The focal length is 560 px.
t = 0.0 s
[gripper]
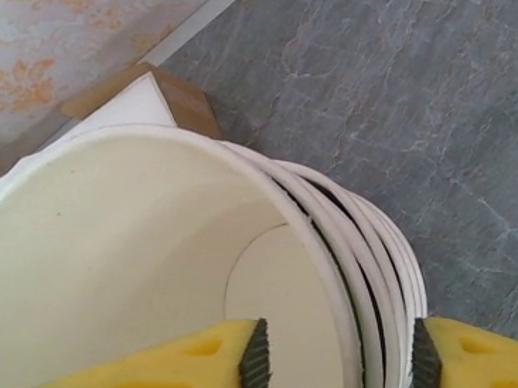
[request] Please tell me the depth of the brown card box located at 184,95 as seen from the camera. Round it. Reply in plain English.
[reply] 32 cm from the camera.
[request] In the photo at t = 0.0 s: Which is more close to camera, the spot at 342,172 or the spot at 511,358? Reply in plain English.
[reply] The spot at 511,358, I think.
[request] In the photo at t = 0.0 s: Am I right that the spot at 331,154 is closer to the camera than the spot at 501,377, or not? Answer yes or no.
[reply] no
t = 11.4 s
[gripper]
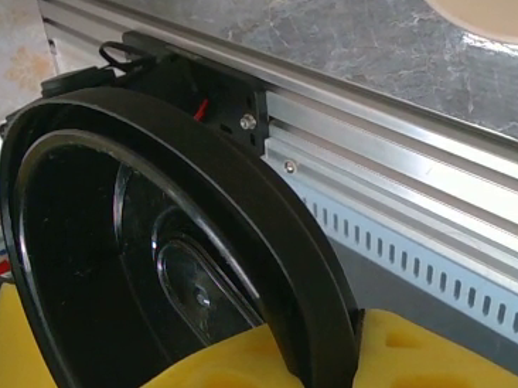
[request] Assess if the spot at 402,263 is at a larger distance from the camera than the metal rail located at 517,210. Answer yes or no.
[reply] yes
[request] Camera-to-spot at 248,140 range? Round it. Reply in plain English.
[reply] Close to 46 cm.
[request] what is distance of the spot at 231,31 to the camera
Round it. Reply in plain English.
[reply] 43 cm or so.
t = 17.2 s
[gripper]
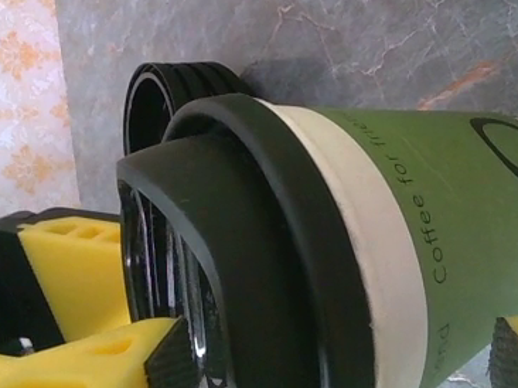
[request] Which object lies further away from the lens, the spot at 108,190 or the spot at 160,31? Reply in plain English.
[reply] The farther one is the spot at 108,190.
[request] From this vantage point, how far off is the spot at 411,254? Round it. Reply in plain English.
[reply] Looks like 11 cm.
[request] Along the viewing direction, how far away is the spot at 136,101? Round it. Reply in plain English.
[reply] Estimated at 33 cm.
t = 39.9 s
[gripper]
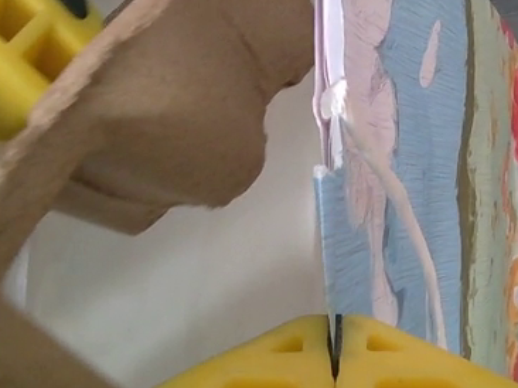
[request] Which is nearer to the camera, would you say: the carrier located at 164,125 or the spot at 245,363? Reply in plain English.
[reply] The spot at 245,363 is nearer.
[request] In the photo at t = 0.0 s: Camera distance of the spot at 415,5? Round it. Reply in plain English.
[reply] Around 30 cm.
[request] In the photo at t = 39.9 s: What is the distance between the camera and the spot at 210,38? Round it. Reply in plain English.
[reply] The depth is 11 cm.
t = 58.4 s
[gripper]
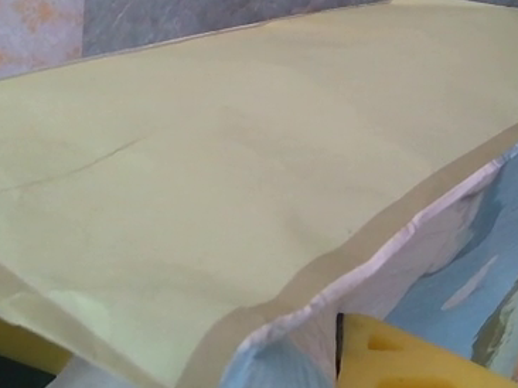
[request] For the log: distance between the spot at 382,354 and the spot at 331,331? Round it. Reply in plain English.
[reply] Approximately 1 cm.
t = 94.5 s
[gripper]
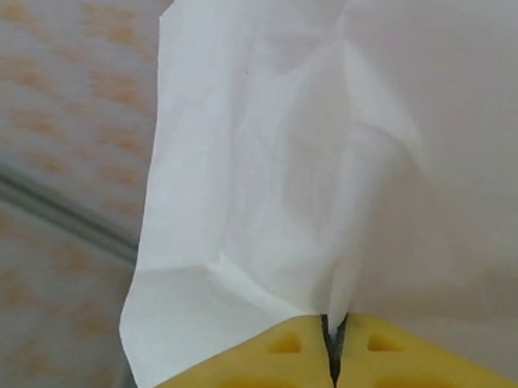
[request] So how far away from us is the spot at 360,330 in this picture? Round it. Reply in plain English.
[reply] It's 8 cm away.
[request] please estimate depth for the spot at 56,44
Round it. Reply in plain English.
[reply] It's roughly 52 cm from the lens.
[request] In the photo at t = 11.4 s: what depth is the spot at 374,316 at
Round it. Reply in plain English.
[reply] 9 cm from the camera.
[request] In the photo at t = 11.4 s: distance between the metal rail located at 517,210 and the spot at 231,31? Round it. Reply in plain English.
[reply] Around 25 cm, point to point.
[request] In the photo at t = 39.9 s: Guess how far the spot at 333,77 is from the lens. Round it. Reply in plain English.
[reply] Close to 10 cm.
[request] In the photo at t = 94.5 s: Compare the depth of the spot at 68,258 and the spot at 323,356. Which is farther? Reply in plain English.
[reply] The spot at 68,258, I'd say.
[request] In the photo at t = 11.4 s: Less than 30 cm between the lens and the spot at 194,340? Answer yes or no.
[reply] yes
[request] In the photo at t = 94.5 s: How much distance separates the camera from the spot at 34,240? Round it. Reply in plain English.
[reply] Estimated at 81 cm.
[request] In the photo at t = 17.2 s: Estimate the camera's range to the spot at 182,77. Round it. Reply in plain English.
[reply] 29 cm or so.
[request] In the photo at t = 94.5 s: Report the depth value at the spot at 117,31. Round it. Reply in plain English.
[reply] That's 48 cm.
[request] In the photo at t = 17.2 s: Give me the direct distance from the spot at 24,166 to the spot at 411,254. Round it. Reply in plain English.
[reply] I'd say 70 cm.
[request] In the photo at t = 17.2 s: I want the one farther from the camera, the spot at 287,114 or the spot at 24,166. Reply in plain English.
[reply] the spot at 24,166
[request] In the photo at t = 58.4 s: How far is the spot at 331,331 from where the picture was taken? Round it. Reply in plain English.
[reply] I'd say 8 cm.
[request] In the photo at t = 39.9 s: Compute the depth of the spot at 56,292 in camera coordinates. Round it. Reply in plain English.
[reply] Depth: 48 cm.
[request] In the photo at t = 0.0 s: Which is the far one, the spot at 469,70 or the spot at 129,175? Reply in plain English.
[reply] The spot at 469,70 sits farther back.
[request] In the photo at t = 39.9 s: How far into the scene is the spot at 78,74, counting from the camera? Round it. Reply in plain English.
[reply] The depth is 9 cm.
